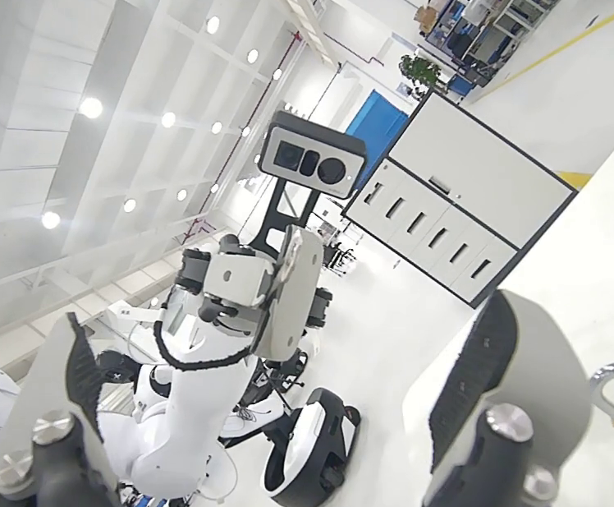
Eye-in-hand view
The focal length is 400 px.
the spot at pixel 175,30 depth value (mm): 4399
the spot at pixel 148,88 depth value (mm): 4503
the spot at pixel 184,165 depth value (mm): 5915
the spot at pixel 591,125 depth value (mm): 2287
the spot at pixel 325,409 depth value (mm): 2428
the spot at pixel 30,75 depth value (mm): 3194
